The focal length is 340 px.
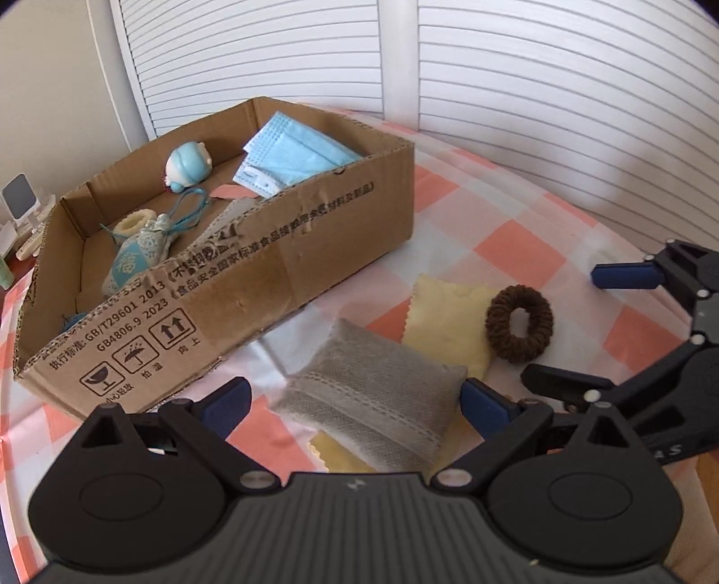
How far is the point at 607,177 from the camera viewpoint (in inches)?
12.08

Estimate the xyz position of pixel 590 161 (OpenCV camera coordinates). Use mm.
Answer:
(287, -171, 309)

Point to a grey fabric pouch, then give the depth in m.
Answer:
[373,400], 0.141 m

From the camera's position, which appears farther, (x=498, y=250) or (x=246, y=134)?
(x=246, y=134)

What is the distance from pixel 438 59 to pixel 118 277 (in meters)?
0.403

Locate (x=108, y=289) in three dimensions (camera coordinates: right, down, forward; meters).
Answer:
(-0.175, -0.008, 0.191)

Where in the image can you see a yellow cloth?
(450, 319)

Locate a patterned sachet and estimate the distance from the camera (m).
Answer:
[139,252], 0.198 m

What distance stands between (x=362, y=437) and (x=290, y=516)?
86 millimetres

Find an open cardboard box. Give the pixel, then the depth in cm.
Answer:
(279, 274), 17.2 cm

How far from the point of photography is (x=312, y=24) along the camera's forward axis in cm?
37.2

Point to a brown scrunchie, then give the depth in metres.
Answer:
[519,324], 0.183 metres

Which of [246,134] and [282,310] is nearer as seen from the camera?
[282,310]

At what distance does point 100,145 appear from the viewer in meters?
0.642

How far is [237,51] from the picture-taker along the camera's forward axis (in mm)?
454

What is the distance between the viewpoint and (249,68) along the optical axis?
1.561 ft

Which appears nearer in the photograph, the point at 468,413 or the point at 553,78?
the point at 468,413

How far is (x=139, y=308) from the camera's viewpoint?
127 mm

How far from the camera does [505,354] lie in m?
0.159

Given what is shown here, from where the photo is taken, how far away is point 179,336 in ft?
0.496

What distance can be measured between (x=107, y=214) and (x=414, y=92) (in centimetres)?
39.5

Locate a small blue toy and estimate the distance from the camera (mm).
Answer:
(189,164), 277 mm

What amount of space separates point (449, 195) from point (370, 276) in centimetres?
11.4
